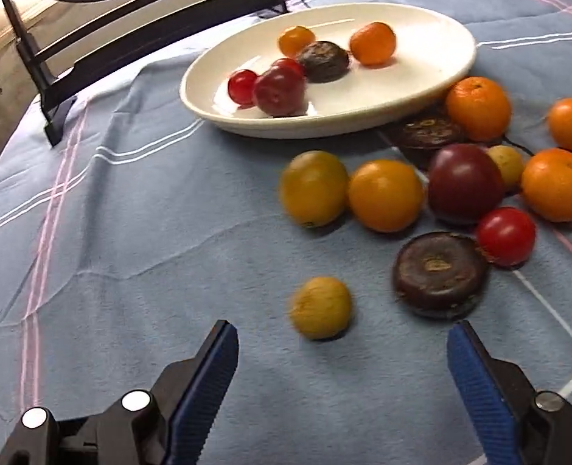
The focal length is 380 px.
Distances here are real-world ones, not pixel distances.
The distance separating point (x=505, y=239) and point (x=432, y=257) is roughly 35 mm.
Point (x=26, y=228) is at a depth of 282 mm.
Point (x=47, y=160) sits 364 mm from the camera.
